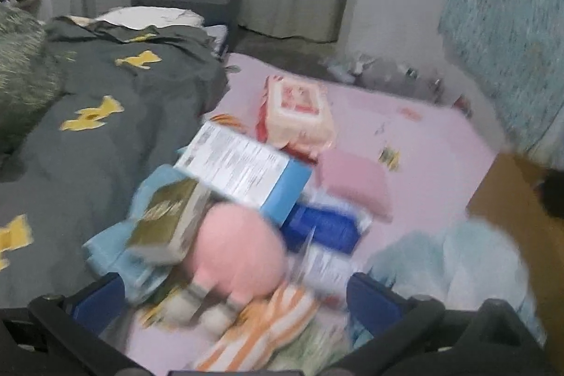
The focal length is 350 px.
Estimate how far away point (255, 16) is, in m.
2.298
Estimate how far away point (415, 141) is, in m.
0.571
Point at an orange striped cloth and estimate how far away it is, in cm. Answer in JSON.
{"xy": [265, 325], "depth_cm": 26.0}
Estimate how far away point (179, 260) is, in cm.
25.6
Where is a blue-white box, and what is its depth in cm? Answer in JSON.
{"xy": [246, 171], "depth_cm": 34.4}
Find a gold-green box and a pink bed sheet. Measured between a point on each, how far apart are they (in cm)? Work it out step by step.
Gold-green box: pixel (167, 222), depth ~ 26.8 cm
Pink bed sheet: pixel (418, 139), depth ~ 57.9 cm
Gap across the image ~ 41.8 cm
Depth gap = 57.9 - 26.8 = 31.1 cm
Straight-line distance = sqrt(gap across the image**2 + depth gap**2) = sqrt(41.8**2 + 31.1**2) = 52.1 cm
